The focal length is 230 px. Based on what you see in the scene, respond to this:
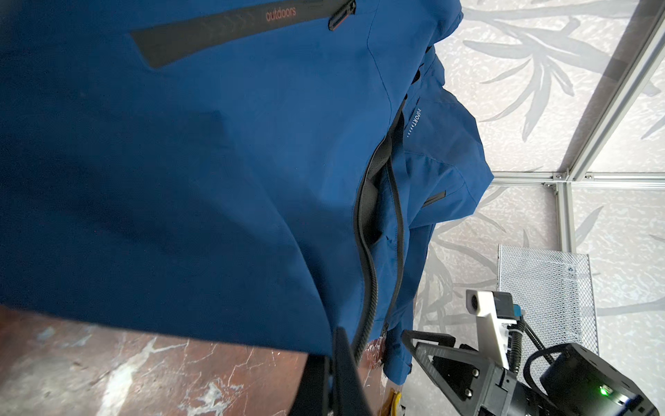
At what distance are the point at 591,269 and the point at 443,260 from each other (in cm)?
36.6

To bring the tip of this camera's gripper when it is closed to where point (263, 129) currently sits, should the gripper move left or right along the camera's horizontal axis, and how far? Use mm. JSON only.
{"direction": "left", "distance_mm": 42}

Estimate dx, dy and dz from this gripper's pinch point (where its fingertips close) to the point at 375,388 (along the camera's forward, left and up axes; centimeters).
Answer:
(33.1, -8.2, -25.8)

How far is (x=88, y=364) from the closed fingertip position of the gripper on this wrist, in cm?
10.6

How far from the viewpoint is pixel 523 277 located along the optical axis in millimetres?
659

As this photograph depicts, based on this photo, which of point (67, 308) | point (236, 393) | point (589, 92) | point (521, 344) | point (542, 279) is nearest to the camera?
point (67, 308)

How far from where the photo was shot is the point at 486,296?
12.07 inches

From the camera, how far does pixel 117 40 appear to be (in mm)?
90

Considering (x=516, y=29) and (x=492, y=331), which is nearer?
(x=492, y=331)

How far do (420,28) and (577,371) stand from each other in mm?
427

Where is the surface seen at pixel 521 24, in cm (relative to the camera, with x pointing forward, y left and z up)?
(45.8, -37.5, 33.7)

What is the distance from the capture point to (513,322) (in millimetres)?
296

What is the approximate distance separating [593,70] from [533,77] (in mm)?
96

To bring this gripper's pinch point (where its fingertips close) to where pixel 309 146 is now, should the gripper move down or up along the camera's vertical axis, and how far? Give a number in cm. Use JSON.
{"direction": "up", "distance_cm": 9.5}

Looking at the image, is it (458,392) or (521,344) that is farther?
(521,344)

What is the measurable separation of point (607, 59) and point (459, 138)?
344 mm

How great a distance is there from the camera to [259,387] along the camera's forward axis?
0.187m

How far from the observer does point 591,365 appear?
0.245 meters

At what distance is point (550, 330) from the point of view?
1.969 feet

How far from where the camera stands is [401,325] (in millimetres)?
445

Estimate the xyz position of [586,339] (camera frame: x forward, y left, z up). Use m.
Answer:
(0.563, -0.620, -0.299)

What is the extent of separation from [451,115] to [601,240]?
0.591m

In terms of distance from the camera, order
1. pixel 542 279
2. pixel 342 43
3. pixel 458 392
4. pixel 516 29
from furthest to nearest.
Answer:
pixel 542 279 > pixel 516 29 > pixel 458 392 > pixel 342 43

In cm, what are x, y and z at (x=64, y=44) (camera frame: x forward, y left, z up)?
(8.2, 9.4, 5.3)

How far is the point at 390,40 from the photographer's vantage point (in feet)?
0.893

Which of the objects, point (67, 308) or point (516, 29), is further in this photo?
point (516, 29)

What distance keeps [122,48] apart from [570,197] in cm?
100.8
